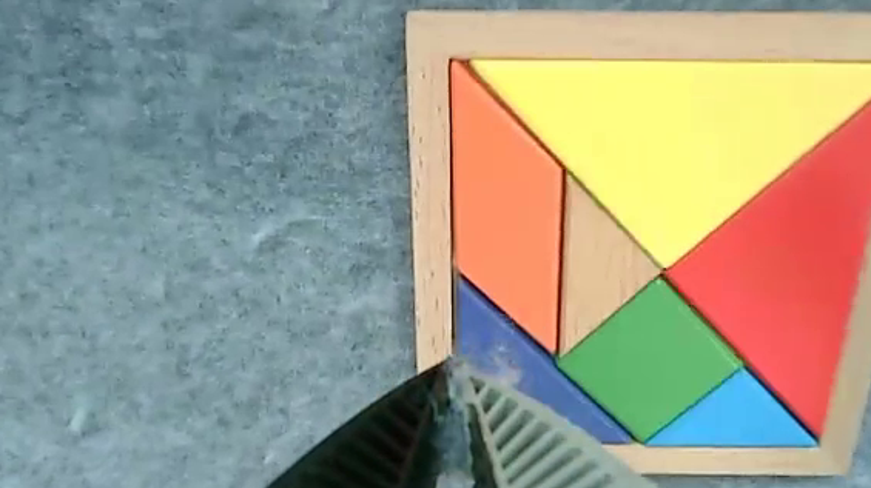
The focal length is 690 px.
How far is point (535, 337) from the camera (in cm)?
18.0
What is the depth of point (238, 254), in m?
0.182
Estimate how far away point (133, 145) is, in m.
0.172
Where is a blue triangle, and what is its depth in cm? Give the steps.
Location: (490, 340)
Opposite edges: (455, 310), (603, 443)
Apparent span = √((603 - 455)² + (443 - 310)²) = 199 px
Real span ≈ 5.6 cm
Distance from the camera = focal length × real span / apparent span = 690 × 5.6 / 199 = 19.4 cm
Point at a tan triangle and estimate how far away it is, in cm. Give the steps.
Location: (605, 265)
Opposite edges: (561, 263), (658, 266)
Apparent span = √((658 - 561)² + (266 - 263)²) = 97 px
Real span ≈ 2.4 cm
Distance from the camera = focal length × real span / apparent span = 690 × 2.4 / 97 = 17.1 cm
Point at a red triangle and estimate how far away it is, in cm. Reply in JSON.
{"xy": [773, 276], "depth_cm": 17.4}
